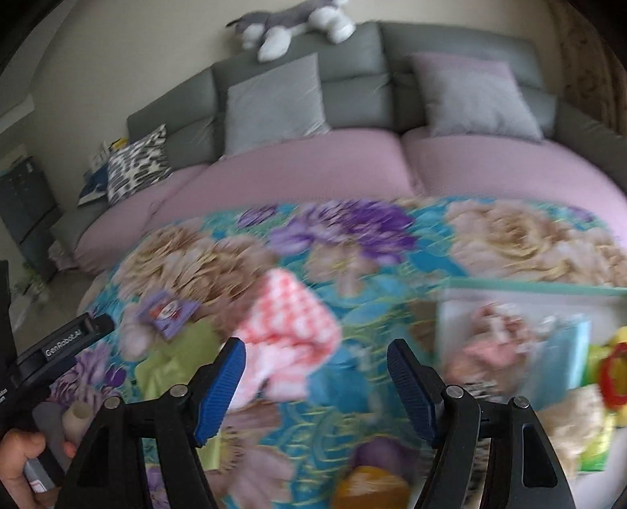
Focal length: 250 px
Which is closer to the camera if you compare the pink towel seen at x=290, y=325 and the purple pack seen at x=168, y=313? The pink towel.
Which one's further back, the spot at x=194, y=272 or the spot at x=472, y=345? The spot at x=194, y=272.
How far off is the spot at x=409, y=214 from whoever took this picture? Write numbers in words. Thirty-three centimetres.
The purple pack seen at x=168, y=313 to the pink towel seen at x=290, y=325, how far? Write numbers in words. Seventeen centimetres.
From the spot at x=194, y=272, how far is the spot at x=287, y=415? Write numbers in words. Twenty-five centimetres.
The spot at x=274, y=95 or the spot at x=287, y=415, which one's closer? The spot at x=287, y=415.
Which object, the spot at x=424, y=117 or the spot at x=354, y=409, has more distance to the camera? The spot at x=424, y=117.
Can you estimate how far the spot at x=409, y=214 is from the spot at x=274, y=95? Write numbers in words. Seventy-three centimetres.
